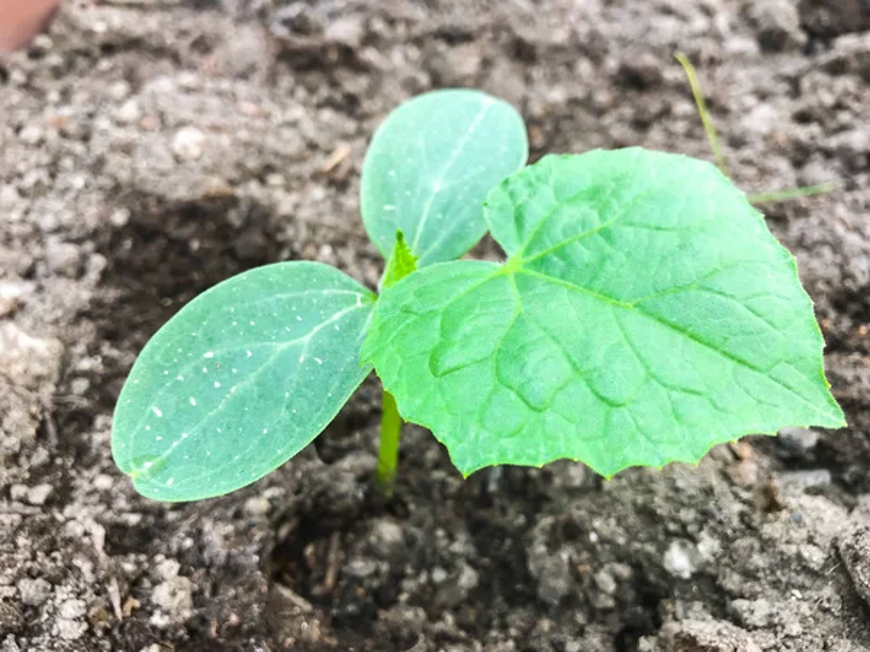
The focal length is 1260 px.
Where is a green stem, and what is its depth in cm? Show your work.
Position in the image: (389, 404)
Opposite edges: (386, 494), (400, 231)
Apparent size = sqrt((400 - 386)**2 + (494 - 231)**2) = 263 px
Physical size ~ 4.1 cm
Depth = focal length * physical size / apparent size = 1260 * 4.1 / 263 = 19.6 cm
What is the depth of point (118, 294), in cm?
21.8
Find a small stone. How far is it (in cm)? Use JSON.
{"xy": [804, 480], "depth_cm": 20.4}
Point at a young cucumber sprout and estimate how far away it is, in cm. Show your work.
Position in the image: (489, 339)
Opposite edges: (129, 380), (796, 276)
Apparent size = sqrt((796 - 129)**2 + (380 - 276)**2) = 675 px
Physical size ~ 9.3 cm
Depth = focal length * physical size / apparent size = 1260 * 9.3 / 675 = 17.4 cm
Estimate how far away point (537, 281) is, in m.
0.176
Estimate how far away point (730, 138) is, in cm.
25.4
